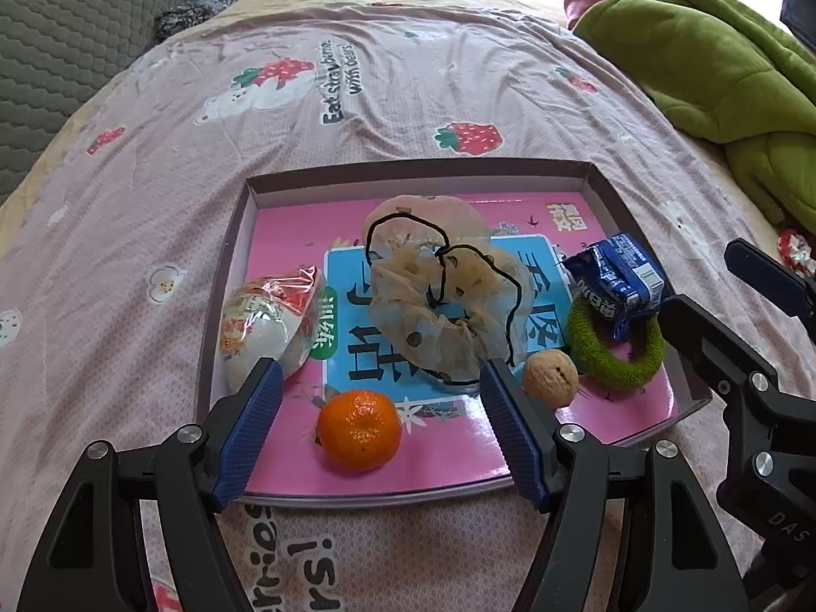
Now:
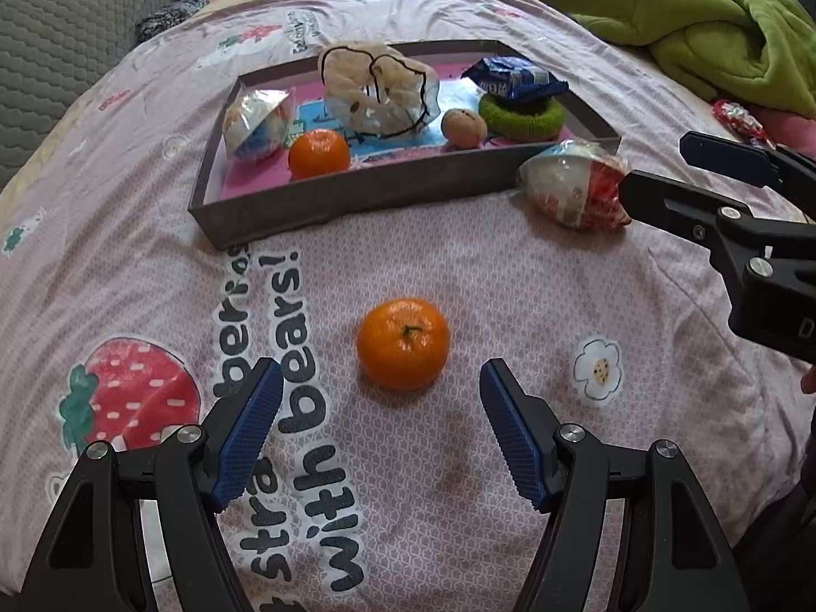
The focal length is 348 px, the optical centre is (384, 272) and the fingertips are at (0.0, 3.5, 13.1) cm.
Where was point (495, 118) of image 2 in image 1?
[590, 358]
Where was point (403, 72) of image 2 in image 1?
[487, 273]
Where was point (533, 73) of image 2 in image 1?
[649, 291]
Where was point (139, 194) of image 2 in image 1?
[123, 361]
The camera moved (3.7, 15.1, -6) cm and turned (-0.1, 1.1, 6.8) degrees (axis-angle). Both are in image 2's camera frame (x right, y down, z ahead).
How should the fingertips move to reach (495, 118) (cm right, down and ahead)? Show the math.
In image 1: (590, 358)
Lens distortion: too large to triangulate
Depth by eye ≈ 23.6 cm
Right of the camera ≈ 8.5 cm
Down from the camera ≈ -11.7 cm
Offset = (right, down, depth) - fingertips = (8.5, -11.7, 23.6) - (0.0, 3.5, 13.1) = (8.5, -15.2, 10.5) cm
Between the fingers? no
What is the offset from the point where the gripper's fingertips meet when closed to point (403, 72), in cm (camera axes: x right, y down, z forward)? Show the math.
In image 1: (487, 273)
Lens distortion: too large to triangulate
Depth by eye ≈ 24.0 cm
Right of the camera ≈ 1.5 cm
Down from the camera ≈ -15.7 cm
Offset = (right, down, depth) - fingertips = (1.5, -15.7, 24.0) - (0.0, 3.5, 13.1) = (1.5, -19.2, 10.9) cm
Between the fingers? no
